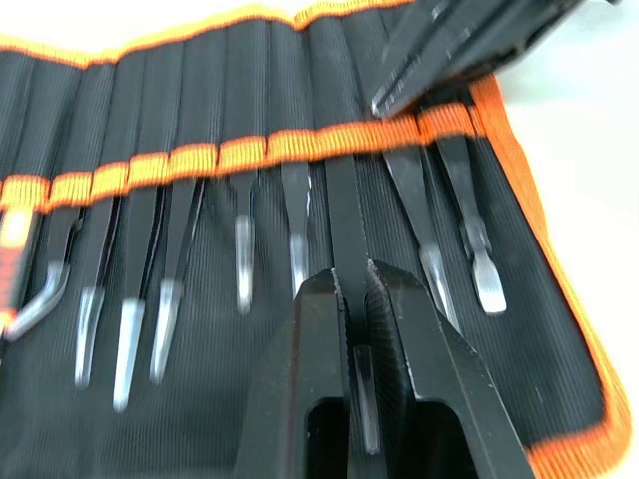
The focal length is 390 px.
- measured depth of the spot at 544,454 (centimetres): 8.6
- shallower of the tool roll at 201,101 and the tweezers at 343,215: tweezers
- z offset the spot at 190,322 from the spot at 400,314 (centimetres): 4.2
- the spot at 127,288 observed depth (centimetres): 11.5
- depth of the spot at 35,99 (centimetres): 14.7
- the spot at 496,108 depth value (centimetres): 12.4
